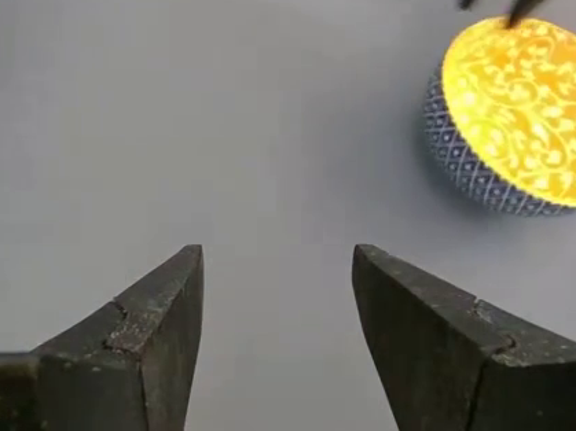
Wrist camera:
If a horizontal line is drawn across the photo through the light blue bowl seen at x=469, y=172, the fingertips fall below it.
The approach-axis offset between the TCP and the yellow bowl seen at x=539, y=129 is 17.9 cm.
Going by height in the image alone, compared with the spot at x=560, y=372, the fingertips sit higher.
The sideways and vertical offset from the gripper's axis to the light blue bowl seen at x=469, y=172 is 12.3 cm to the right and 2.4 cm down.
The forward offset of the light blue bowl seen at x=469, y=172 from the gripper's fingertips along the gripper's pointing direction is 14.9 cm.
